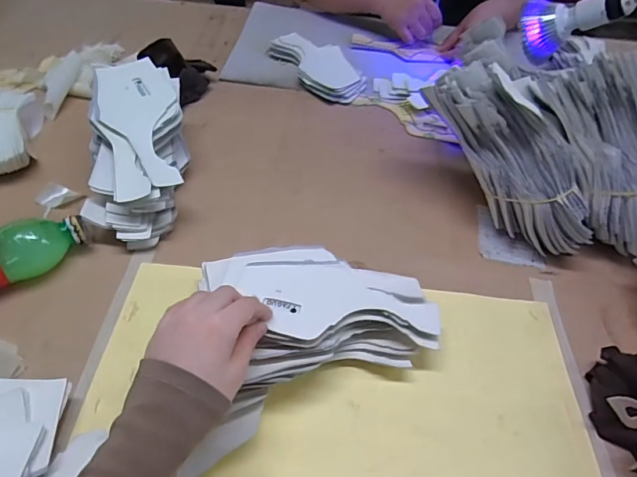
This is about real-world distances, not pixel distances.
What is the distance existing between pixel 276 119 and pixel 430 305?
37.1cm

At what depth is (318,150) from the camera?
2.003 ft

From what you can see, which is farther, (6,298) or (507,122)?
(507,122)

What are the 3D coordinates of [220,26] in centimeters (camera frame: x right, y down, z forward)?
(-18.9, -40.8, 83.6)

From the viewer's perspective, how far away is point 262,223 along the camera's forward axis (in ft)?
1.724

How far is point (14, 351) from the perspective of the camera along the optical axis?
0.380 metres

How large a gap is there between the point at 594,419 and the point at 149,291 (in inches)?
17.18

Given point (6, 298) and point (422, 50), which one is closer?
point (6, 298)

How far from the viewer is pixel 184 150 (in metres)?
0.558

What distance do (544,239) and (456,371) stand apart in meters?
0.183

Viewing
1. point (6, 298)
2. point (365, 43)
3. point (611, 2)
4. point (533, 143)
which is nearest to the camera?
point (6, 298)

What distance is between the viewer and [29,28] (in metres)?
0.742

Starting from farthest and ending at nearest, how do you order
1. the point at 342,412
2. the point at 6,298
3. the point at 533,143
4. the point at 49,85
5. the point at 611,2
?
the point at 49,85
the point at 611,2
the point at 533,143
the point at 6,298
the point at 342,412

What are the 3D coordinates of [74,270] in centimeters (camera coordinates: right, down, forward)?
(-26.5, 3.4, 46.5)

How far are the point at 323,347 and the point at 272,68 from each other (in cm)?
51.7

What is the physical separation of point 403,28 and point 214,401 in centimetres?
71.2

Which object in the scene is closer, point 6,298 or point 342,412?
point 342,412

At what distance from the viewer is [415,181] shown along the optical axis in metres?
0.594

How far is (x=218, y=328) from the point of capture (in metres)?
0.304

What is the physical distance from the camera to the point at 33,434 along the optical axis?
328 mm

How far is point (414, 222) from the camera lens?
0.551m

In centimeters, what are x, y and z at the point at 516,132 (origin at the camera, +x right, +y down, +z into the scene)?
(21.6, -11.6, 49.2)

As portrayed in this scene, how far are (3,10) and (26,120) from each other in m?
0.355
